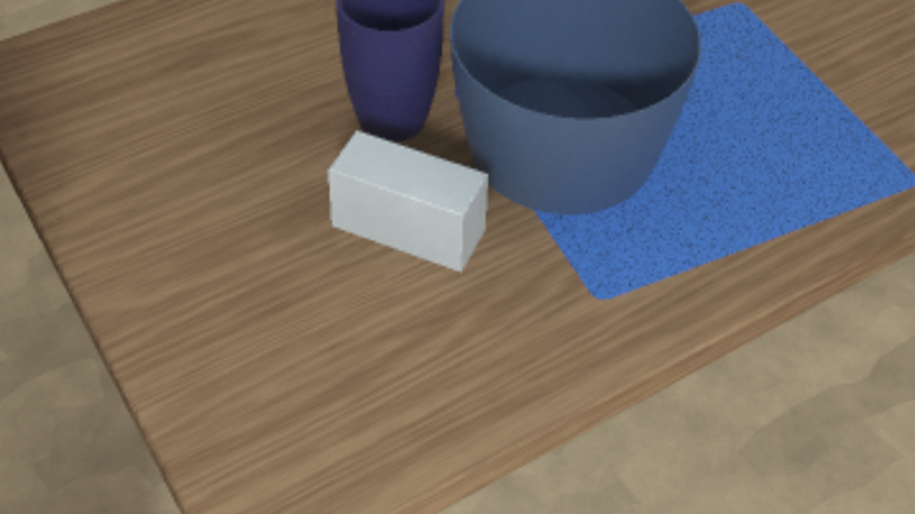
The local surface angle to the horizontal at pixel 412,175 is 0°.
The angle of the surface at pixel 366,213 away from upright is 0°.
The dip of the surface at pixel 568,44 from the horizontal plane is 79°.
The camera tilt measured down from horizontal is 50°.
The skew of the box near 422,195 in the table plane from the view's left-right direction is 24°.
